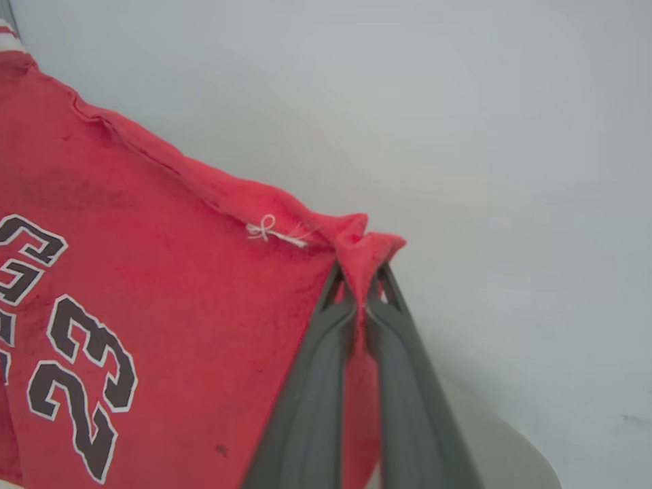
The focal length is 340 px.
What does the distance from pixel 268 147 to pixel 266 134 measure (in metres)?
0.021

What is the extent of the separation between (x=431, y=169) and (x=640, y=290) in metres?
0.291

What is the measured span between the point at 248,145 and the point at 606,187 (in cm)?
49.5

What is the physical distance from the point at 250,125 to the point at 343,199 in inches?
7.37

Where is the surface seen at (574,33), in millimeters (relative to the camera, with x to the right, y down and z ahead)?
(225, -193, 275)

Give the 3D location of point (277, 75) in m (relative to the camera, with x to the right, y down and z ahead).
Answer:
(-0.066, -0.233, 0.461)

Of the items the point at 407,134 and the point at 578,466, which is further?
the point at 578,466

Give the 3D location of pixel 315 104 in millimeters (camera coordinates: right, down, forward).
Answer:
(-14, -192, 454)

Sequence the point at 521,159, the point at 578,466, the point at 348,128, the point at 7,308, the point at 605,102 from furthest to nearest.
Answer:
the point at 578,466
the point at 348,128
the point at 521,159
the point at 605,102
the point at 7,308

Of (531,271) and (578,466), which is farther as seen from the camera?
(578,466)

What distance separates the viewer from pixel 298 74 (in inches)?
17.44

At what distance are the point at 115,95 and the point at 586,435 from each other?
1.070 metres

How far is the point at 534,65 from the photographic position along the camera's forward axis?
0.999ft

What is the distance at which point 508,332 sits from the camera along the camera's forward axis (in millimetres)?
493

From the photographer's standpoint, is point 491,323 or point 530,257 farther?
point 491,323

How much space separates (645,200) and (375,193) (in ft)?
1.024

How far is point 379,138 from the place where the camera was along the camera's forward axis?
1.417ft

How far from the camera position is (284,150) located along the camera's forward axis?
20.68 inches

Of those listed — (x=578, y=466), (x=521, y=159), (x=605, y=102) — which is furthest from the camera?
(x=578, y=466)

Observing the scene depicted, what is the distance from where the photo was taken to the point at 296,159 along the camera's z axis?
522mm

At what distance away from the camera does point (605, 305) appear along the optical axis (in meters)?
0.392

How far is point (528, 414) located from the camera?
1.852ft

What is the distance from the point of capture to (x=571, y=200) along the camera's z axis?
0.350 metres
